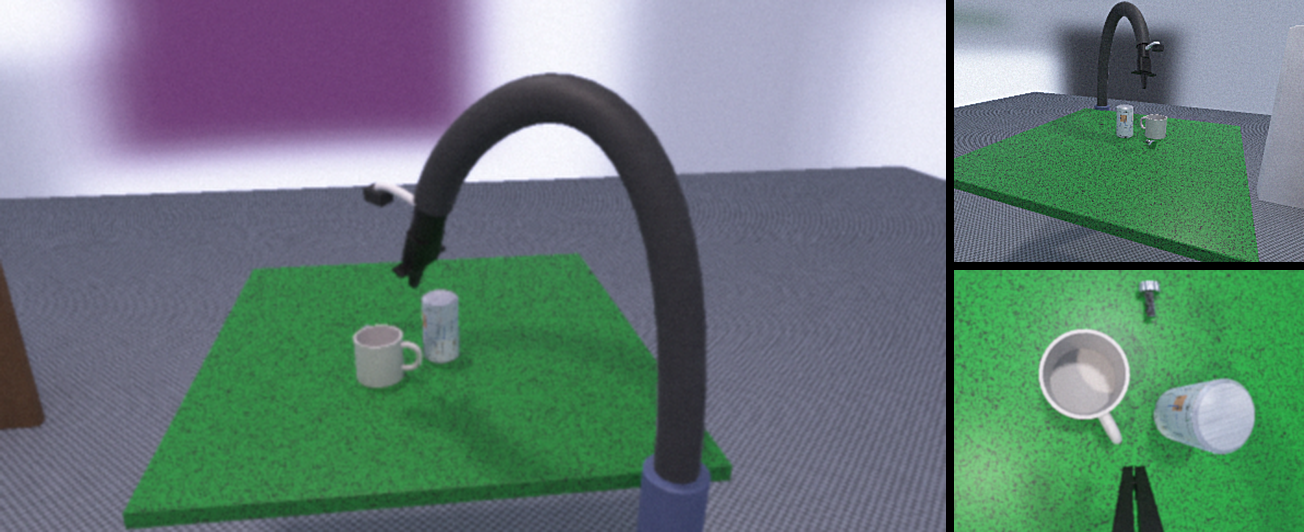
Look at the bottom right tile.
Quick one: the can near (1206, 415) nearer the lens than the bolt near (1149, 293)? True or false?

true

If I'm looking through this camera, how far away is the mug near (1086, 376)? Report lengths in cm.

Approximately 31.8 cm.

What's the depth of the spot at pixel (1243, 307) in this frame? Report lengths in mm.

Its depth is about 368 mm.

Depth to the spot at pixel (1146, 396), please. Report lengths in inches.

I'd say 13.2 in.

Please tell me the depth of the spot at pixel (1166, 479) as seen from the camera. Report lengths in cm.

Looks like 33.9 cm.

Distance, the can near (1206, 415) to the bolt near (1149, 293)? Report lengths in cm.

The distance is about 18.2 cm.

